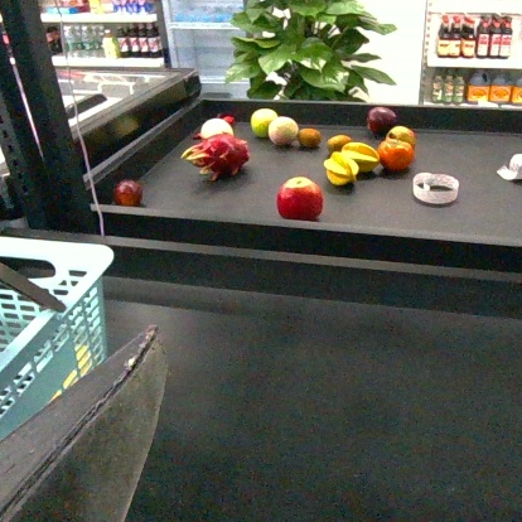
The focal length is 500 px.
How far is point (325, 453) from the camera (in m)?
0.570
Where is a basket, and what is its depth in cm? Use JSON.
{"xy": [32, 351], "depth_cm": 48.5}
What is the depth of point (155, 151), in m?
1.281
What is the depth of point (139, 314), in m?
0.781
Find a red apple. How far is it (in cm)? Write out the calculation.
Position in the image: (300, 199)
Opposite edges: (276, 198), (323, 198)
Size in pixels = 323 - 276 = 47 px
Actual size ~ 9.3 cm
Depth = focal length * actual size / size in pixels = 500 * 9.3 / 47 = 98.9 cm
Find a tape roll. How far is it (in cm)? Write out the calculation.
Position in the image: (435, 188)
Opposite edges: (414, 189), (458, 189)
Size in pixels = 458 - 414 = 44 px
Actual size ~ 9.5 cm
Depth = focal length * actual size / size in pixels = 500 * 9.5 / 44 = 108.0 cm
